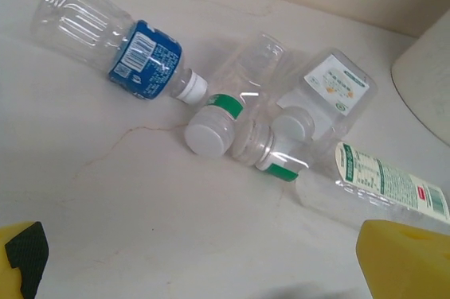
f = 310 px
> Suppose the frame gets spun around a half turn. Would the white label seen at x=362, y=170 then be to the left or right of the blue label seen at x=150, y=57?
Left
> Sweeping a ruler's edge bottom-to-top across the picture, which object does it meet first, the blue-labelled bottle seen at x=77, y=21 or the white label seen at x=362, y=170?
The white label
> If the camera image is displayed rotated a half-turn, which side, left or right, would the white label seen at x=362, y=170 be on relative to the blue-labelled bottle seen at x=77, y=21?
Left
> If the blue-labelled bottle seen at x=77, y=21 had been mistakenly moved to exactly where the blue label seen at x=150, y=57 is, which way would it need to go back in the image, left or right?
Left
